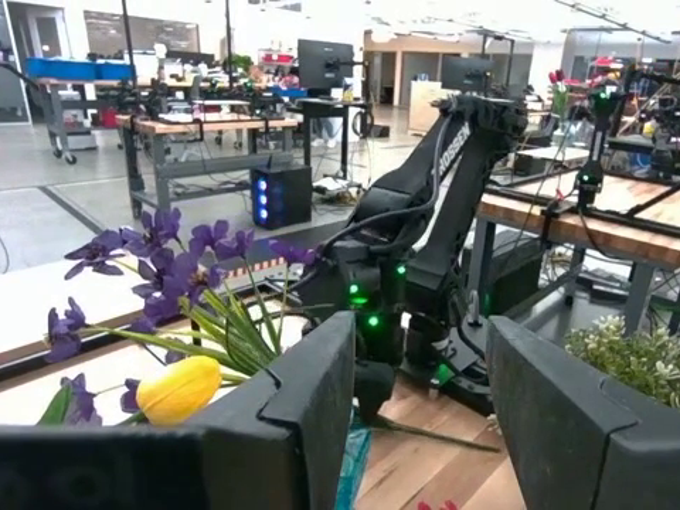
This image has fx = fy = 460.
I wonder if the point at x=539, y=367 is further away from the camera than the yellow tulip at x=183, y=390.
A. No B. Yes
A
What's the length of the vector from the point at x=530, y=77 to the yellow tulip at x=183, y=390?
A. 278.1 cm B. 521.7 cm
B
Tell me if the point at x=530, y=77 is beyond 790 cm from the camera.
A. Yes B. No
B
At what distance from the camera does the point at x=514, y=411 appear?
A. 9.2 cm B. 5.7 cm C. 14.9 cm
A
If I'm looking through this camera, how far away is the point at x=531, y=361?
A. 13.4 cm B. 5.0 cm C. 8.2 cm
C
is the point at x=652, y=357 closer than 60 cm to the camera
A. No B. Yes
B
